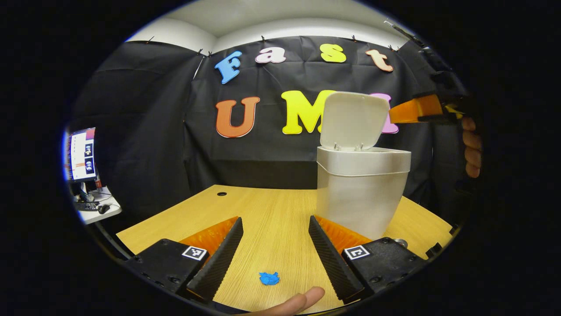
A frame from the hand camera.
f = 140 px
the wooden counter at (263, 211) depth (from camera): 49.3 cm
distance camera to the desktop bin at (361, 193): 20.7 cm
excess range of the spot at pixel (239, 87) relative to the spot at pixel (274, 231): 39.1 cm
